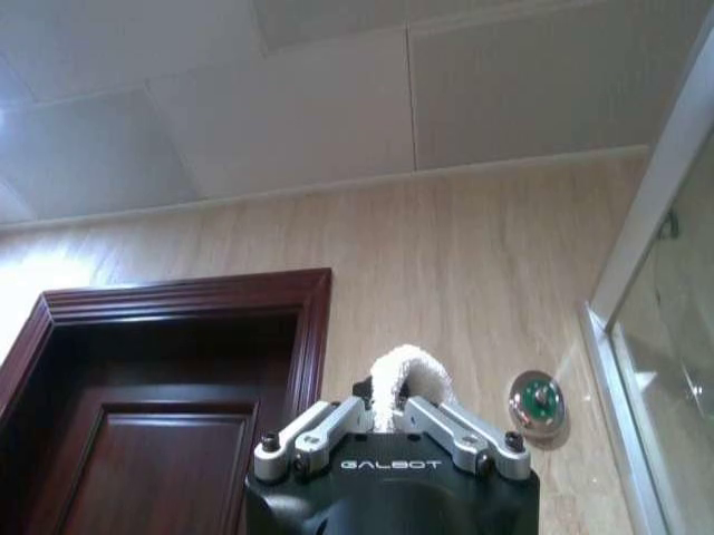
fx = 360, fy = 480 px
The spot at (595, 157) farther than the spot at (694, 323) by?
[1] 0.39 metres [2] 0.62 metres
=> [1]
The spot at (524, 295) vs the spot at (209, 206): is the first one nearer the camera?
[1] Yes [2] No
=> [1]
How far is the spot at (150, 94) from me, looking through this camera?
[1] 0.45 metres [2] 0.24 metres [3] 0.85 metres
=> [3]
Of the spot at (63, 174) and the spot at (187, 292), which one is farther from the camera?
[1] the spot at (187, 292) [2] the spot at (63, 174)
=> [2]
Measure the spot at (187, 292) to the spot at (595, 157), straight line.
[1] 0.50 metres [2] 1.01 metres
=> [2]
